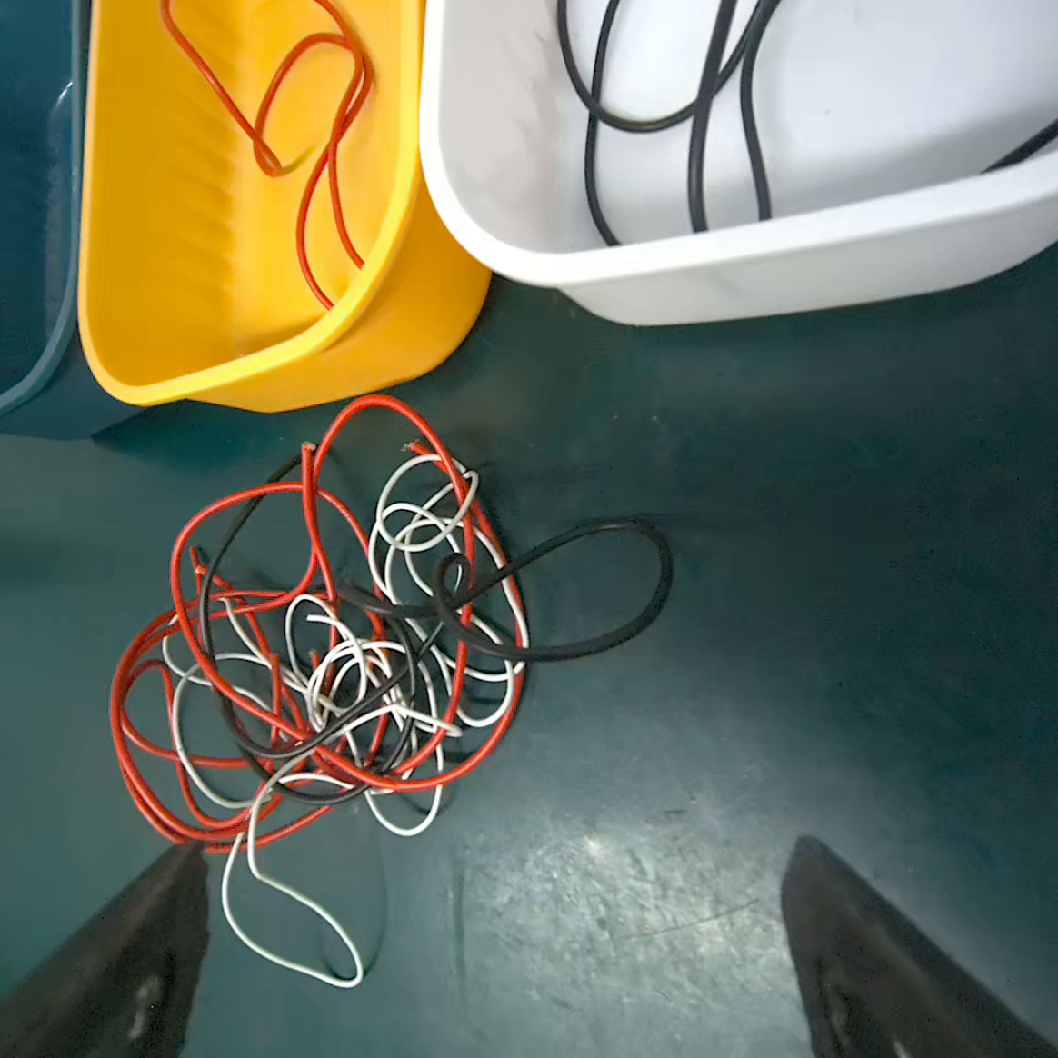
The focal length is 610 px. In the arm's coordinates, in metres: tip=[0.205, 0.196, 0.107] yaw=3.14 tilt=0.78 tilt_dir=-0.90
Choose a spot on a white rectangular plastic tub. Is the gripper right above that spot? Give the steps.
White rectangular plastic tub: at (900, 93)
Spot straight below the gripper: (662, 756)
Error right in the picture ≈ 0.069 m
Error up in the picture ≈ 0.168 m
Picture right, in the arm's axes = (cos(yaw), sin(yaw)) = (cos(3.14), sin(3.14)) = (-1.000, 0.002)
Picture up, in the arm's axes = (-sin(yaw), cos(yaw)) = (-0.002, -1.000)
Move = error right * picture right + error up * picture up = 0.069 * (-1.000, 0.002) + 0.168 * (-0.002, -1.000) = (-0.069, -0.168) m
Goal = tip + move = (0.205, 0.196) + (-0.069, -0.168) = (0.136, 0.028) m
Distance to move = sqrt((-0.069)^2 + (-0.168)^2) = 0.182 m
Lined up (within 0.02 m)? 0.182 >= 0.02, so no
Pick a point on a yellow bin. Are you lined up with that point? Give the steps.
Yellow bin: at (204, 320)
Spot straight below the gripper: (662, 756)
Error right in the picture ≈ -0.190 m
Error up in the picture ≈ 0.158 m
Picture right, in the arm's axes = (cos(yaw), sin(yaw)) = (cos(3.14), sin(3.14)) = (-1.000, 0.002)
Picture up, in the arm's axes = (-sin(yaw), cos(yaw)) = (-0.002, -1.000)
Move = error right * picture right + error up * picture up = -0.190 * (-1.000, 0.002) + 0.158 * (-0.002, -1.000) = (0.190, -0.158) m
Goal = tip + move = (0.205, 0.196) + (0.190, -0.158) = (0.395, 0.038) m
Distance to move = sqrt(0.190^2 + (-0.158)^2) = 0.247 m
Lined up (within 0.02 m)? 0.247 >= 0.02, so no
